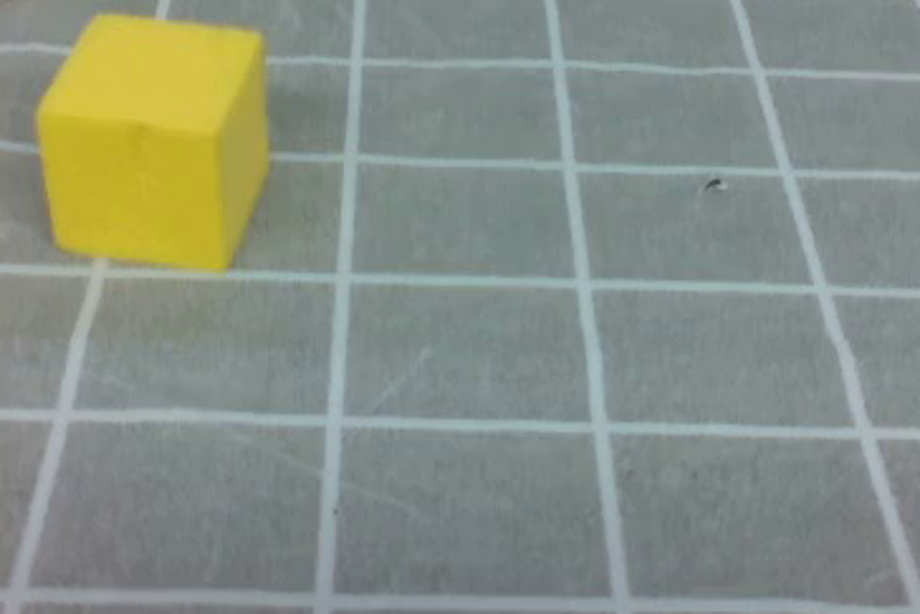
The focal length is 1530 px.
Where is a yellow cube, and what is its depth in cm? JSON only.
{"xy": [155, 127], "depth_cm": 28.5}
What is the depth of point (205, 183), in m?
0.291
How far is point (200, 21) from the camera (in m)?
0.377
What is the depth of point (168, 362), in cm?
28.6
